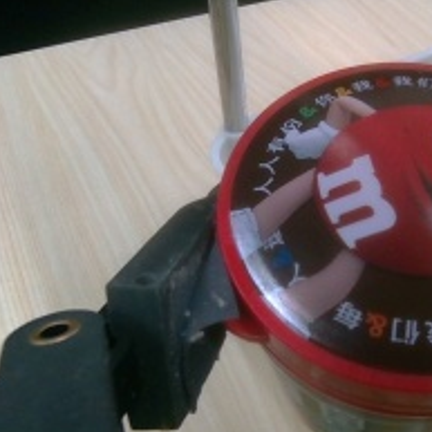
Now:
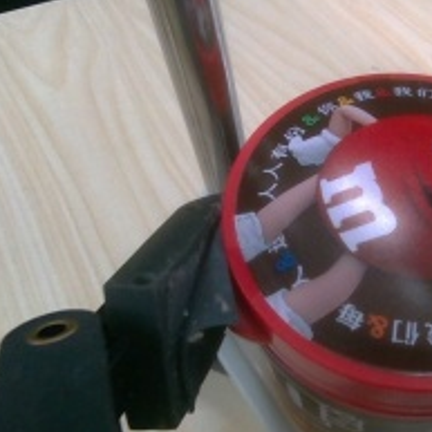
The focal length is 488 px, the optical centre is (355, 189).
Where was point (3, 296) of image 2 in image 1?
[84, 207]
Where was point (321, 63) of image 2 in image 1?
[292, 82]
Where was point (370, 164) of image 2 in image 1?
moved
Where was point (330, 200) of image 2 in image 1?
moved
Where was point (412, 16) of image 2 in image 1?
[359, 54]
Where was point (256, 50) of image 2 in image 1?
[248, 72]
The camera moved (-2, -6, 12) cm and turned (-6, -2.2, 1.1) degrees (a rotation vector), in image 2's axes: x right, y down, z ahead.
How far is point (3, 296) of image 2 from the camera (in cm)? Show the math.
In image 1: (84, 207)
Lens distortion: small
Corrected for the turn = (84, 207) rotated by (6, 2.2, -1.1) degrees = (108, 161)
Shift in y = 161 − 296 = -135 px
Pixels from centre = 161 − 189 = -28 px
Depth = (focal length × move down − pixels from centre × move ahead) ÷ shift = (488 × (-6) − (-28) × 12) ÷ (-135) = (-2928 − (-336)) ÷ (-135) = -2592 ÷ (-135) = 19.2 cm
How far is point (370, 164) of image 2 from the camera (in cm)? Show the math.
In image 1: it moved, so can't triangulate
Estimated depth ≈ 8.6 cm
